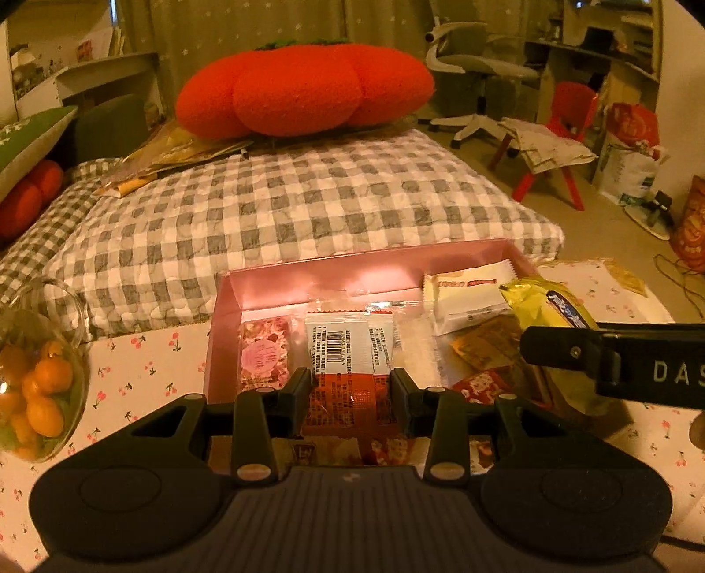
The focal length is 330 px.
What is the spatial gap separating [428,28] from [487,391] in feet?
6.396

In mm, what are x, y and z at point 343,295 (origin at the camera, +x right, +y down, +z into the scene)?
(-5, -4, 270)

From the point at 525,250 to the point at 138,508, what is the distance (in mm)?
367

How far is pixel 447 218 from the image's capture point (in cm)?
29.2

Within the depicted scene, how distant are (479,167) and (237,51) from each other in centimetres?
139.6

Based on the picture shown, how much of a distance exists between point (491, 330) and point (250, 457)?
21.6 centimetres

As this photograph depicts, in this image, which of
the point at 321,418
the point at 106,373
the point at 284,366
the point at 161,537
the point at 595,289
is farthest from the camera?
the point at 595,289

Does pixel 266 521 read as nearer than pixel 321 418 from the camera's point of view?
Yes

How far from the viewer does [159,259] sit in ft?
0.844

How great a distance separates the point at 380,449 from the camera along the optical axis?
0.152 metres

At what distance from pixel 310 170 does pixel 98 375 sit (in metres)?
0.294

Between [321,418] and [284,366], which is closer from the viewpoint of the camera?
[321,418]

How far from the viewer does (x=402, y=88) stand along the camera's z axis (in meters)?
0.338

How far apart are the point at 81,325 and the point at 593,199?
5.595 ft

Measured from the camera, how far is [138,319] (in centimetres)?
26.2

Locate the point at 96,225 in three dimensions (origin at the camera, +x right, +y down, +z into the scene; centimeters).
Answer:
(-28.1, -8.3, 27.8)

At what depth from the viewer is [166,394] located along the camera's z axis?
0.224 meters

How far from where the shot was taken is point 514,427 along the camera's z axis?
72 mm

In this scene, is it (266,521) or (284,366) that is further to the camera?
(284,366)

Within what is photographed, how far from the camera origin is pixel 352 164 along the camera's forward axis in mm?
326

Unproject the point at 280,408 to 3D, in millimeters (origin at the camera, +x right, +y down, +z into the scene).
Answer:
(-23, 36, 102)

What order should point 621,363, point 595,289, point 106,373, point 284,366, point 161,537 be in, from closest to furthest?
point 161,537 < point 621,363 < point 284,366 < point 106,373 < point 595,289

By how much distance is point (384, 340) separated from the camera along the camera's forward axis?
6.75 inches
